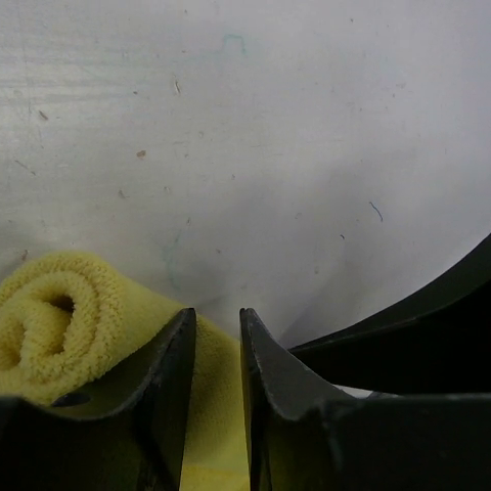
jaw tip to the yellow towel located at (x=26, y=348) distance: 6.7 cm.
